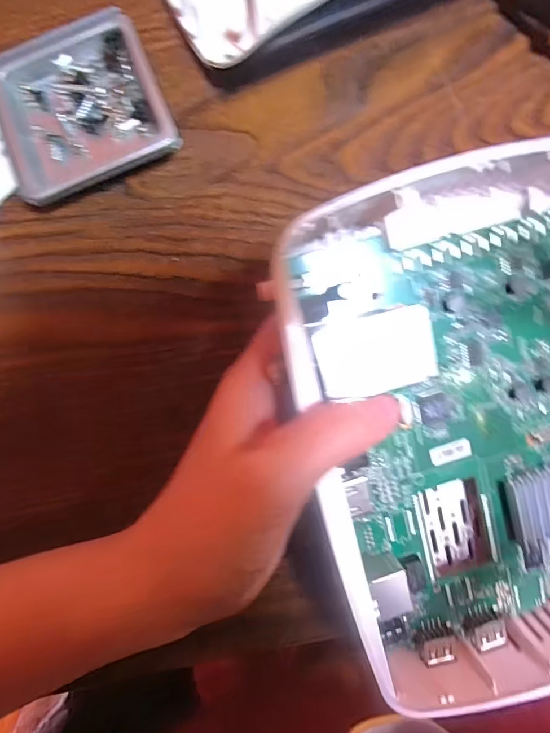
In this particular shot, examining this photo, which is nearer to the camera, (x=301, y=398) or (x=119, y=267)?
(x=301, y=398)

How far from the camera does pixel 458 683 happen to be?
154 mm

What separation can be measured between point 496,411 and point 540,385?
1.9 centimetres

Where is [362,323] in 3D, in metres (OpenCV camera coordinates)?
(0.029, -0.015, 0.139)

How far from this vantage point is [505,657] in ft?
0.530

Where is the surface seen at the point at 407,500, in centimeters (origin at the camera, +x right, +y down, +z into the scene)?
(5.1, 5.2, 15.7)

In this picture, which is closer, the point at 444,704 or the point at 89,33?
the point at 444,704

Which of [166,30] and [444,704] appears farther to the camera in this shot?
[166,30]

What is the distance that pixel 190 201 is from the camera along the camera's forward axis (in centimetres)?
18.8

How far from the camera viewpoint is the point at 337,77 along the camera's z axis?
0.620 ft

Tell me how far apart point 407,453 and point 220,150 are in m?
0.154

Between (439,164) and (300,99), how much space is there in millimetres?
102

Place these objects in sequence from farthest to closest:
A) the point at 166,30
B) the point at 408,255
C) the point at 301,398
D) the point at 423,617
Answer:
the point at 166,30 > the point at 423,617 > the point at 408,255 > the point at 301,398

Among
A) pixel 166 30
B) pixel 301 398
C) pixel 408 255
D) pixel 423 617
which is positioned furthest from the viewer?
pixel 166 30

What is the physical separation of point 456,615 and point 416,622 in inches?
0.69

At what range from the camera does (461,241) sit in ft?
0.486

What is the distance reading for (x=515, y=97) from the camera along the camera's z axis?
0.191 m

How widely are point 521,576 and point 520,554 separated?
0.010 m

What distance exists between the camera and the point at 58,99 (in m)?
0.182

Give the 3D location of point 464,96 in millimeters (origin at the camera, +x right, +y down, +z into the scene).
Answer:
(85, -121, 190)

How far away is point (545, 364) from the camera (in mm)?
157

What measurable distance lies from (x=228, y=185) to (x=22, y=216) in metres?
0.096

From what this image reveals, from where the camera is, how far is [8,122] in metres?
0.175
